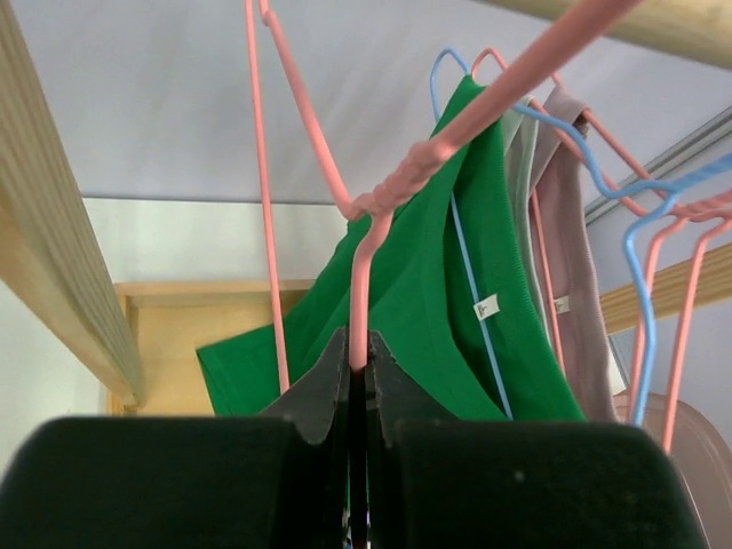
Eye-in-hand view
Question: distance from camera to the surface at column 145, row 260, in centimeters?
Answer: Its depth is about 58.5 centimeters.

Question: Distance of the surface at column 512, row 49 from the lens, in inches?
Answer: I'd estimate 19.4 inches.

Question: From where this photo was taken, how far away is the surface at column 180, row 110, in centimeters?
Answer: About 48.4 centimeters from the camera.

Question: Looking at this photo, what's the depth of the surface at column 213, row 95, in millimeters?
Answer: 472 millimeters or so.

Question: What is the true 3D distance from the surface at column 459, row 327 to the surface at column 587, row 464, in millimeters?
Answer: The distance is about 282 millimeters.

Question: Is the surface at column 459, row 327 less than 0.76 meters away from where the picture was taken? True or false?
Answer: true

